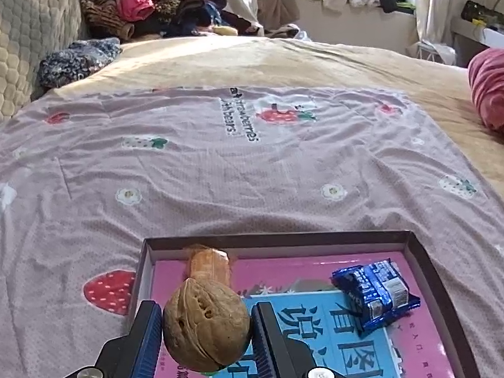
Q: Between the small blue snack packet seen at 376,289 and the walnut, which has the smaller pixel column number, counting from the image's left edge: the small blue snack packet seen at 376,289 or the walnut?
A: The walnut.
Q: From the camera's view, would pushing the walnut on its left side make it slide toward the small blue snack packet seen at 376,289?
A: Yes.
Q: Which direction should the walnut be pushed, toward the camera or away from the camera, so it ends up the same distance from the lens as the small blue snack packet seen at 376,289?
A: Away from the camera.
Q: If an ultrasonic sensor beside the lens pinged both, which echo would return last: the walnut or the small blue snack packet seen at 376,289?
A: The small blue snack packet.
